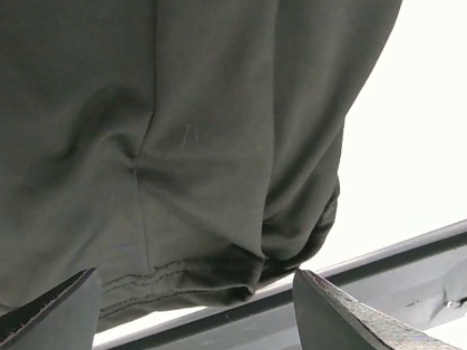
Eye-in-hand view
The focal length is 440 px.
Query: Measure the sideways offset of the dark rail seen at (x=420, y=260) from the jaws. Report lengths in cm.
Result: 16.7 to the right
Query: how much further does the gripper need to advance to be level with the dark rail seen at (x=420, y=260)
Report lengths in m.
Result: 0.101
